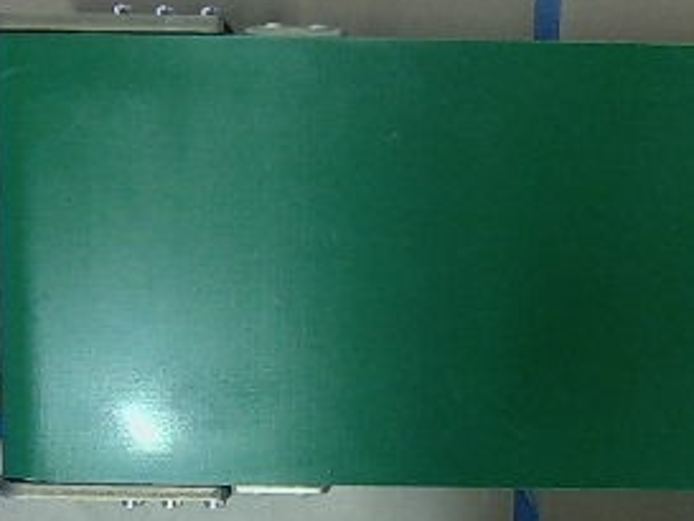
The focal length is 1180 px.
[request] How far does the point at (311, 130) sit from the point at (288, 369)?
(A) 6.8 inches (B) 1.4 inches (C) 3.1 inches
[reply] (C) 3.1 inches
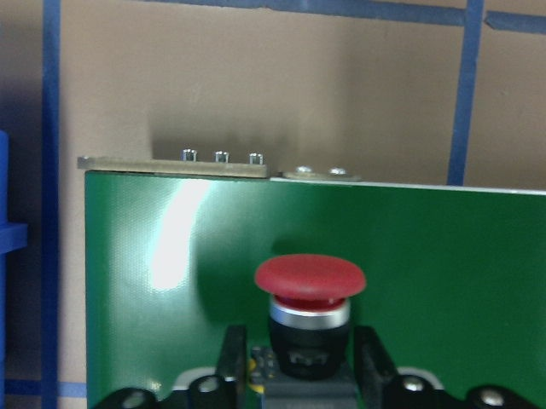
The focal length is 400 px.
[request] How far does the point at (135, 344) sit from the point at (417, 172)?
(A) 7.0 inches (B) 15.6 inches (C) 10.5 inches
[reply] (A) 7.0 inches
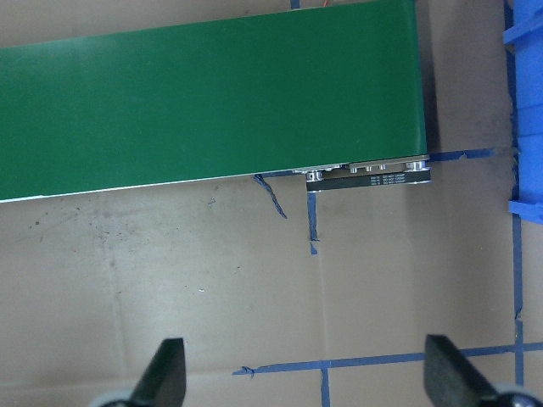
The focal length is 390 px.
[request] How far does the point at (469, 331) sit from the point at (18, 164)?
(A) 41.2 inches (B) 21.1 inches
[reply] (B) 21.1 inches
